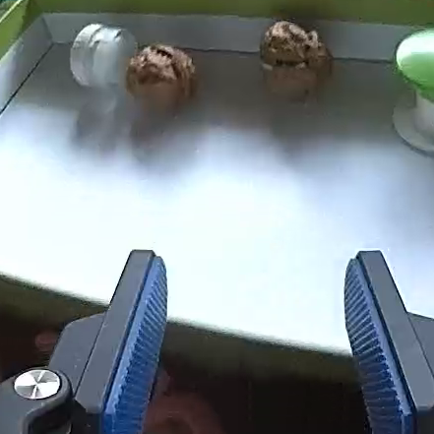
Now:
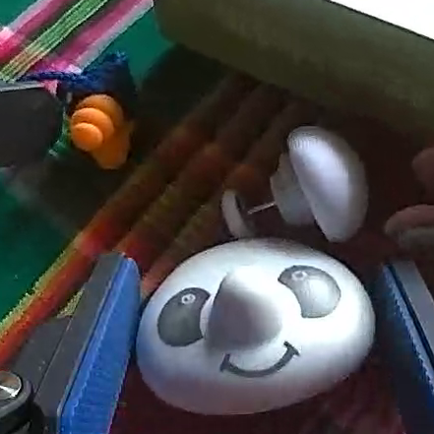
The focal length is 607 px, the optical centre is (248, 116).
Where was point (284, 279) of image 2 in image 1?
out of view
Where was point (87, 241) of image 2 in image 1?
out of view
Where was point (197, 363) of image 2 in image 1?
out of view
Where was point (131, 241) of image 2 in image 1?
out of view
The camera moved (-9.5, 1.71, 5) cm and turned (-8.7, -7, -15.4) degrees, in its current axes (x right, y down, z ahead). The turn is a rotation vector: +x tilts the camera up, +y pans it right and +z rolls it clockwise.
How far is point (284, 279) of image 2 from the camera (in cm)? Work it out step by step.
Match in image 1: out of view, so can't triangulate
Depth ≈ 10.5 cm
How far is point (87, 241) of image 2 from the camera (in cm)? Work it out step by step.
Match in image 1: out of view, so can't triangulate
Depth ≈ 13.7 cm
